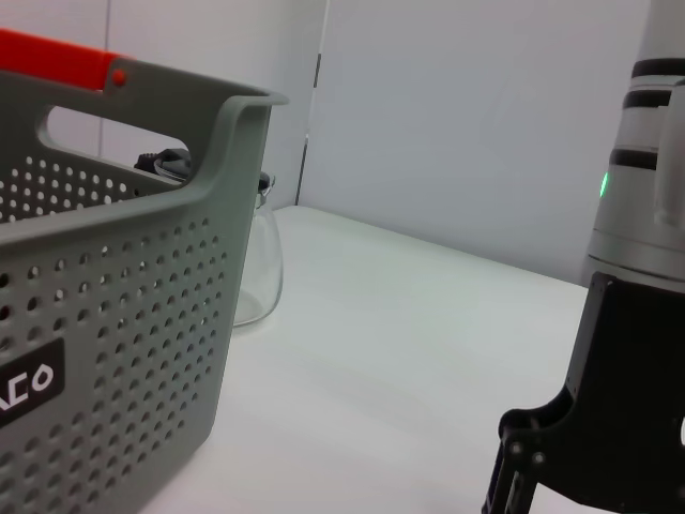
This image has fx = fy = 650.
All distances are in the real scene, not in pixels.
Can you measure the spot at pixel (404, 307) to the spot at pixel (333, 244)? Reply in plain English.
Straight line: 18.9 cm.
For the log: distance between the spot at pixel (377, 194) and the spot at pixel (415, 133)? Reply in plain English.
Straight line: 9.9 cm.
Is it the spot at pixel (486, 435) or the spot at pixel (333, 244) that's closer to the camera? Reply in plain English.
Pretty sure it's the spot at pixel (486, 435).
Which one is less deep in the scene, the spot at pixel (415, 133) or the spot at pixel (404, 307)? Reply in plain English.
the spot at pixel (404, 307)
